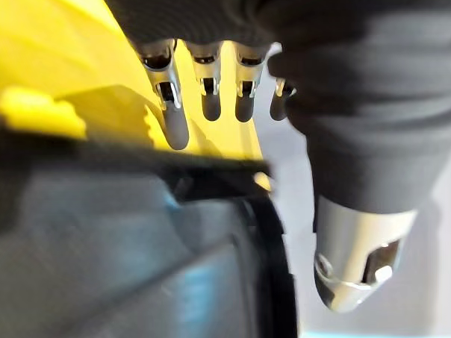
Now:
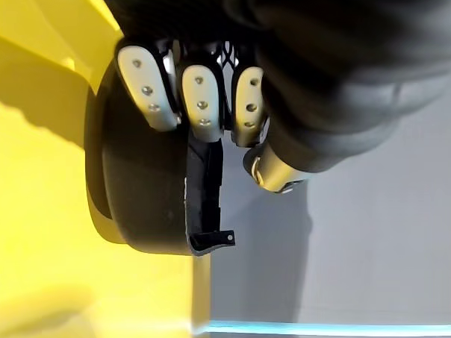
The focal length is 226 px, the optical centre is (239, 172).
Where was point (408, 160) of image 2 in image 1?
out of view
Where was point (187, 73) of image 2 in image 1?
moved
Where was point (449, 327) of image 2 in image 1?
out of view
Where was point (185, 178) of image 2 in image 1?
moved
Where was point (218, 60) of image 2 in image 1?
moved
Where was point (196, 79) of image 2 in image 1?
moved
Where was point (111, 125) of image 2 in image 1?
out of view
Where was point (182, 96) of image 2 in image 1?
moved
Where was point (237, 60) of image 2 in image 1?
moved
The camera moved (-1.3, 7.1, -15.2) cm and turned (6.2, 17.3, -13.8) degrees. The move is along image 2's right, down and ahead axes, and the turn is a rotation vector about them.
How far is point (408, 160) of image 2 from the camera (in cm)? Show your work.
In image 1: out of view, so can't triangulate
Depth by eye ≈ 75.1 cm
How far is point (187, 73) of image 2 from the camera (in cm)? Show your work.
In image 1: it moved, so can't triangulate
Depth by eye ≈ 8.1 cm
